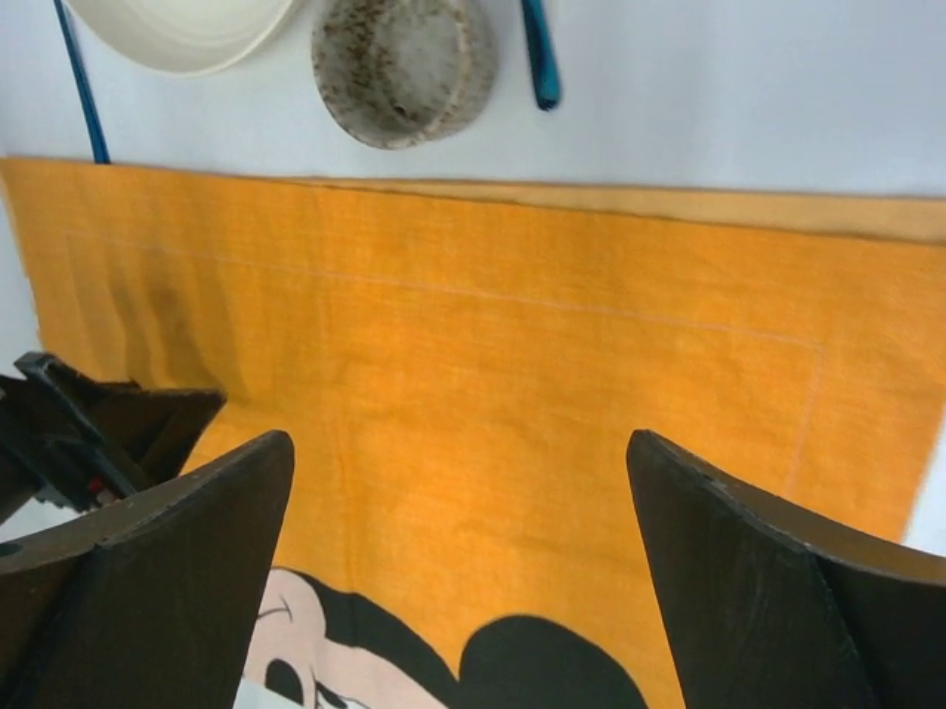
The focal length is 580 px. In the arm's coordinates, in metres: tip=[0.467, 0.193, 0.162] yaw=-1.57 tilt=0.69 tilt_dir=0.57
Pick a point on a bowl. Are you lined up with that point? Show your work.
Bowl: pixel (402, 61)
Going straight down, the gripper lands at: (581, 321)
Offset right in the image ≈ -0.088 m
Offset up in the image ≈ 0.113 m
Image right, in the arm's axes = (cos(yaw), sin(yaw)) = (cos(-1.57), sin(-1.57)) = (0.001, -1.000)
Image up, in the arm's axes = (-sin(yaw), cos(yaw)) = (1.000, 0.001)
Move = offset right × image right + offset up × image up = -0.088 × (0.001, -1.000) + 0.113 × (1.000, 0.001) = (0.113, 0.088) m
New position = tip + move = (0.467, 0.193) + (0.113, 0.088) = (0.580, 0.281) m
Length of the move = √(0.113² + 0.088²) = 0.143 m
Lined up (within 0.02 m)? 0.143 ≥ 0.02, so no
